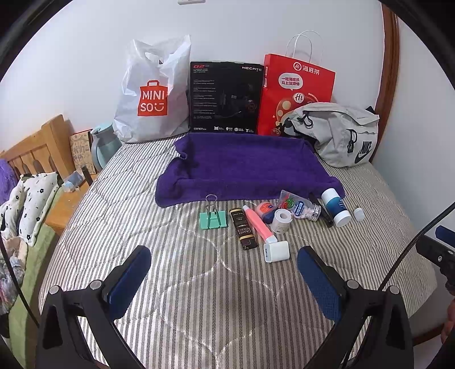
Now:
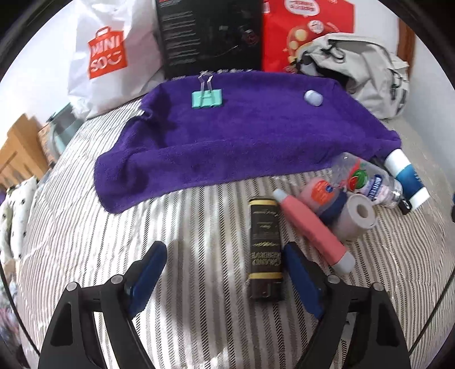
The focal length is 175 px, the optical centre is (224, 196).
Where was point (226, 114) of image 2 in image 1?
[227, 162]
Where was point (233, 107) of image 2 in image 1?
[232, 159]
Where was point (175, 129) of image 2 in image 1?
[197, 167]
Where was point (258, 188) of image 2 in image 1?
[236, 204]
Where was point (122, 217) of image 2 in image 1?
[166, 209]
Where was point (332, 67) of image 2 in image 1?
[303, 131]
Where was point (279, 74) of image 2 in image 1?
[265, 137]
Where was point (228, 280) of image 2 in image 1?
[217, 239]
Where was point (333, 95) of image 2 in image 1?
[301, 152]
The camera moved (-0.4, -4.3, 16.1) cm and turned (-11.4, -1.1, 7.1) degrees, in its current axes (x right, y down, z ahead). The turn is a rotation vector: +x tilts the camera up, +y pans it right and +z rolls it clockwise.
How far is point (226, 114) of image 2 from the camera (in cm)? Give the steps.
Match in image 1: (227, 162)
Lens distortion: too large to triangulate
Estimated depth ≈ 21.6 cm
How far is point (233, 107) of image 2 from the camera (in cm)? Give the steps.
Match in image 1: (232, 159)
Lens distortion: too large to triangulate
Estimated depth ≈ 22.6 cm
